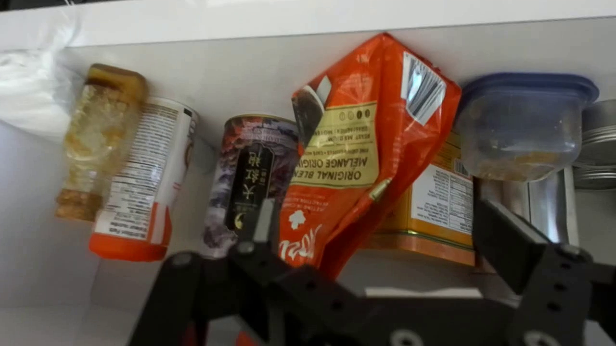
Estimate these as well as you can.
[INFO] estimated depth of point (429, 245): 247 mm
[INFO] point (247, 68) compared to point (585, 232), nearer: point (247, 68)
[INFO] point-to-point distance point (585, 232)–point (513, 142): 148 mm
